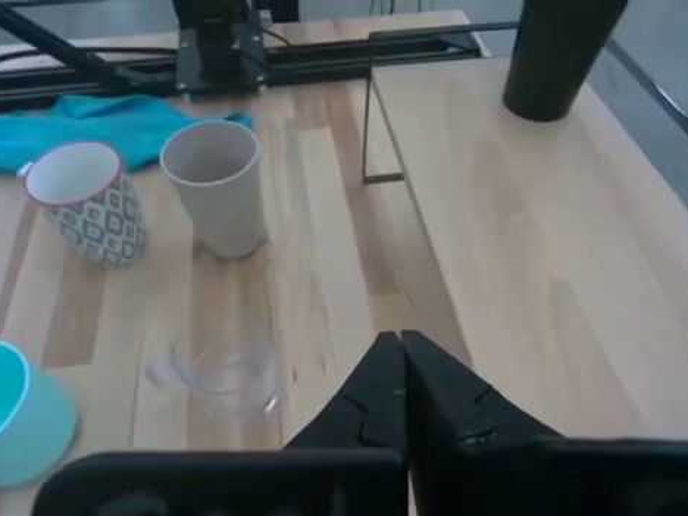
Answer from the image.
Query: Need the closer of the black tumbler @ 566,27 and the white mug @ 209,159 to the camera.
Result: the black tumbler
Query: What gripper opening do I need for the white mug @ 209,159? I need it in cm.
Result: 7.1 cm
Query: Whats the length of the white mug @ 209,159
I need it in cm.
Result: 13.1 cm
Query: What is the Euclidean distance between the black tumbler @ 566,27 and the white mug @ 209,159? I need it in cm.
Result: 32.4 cm
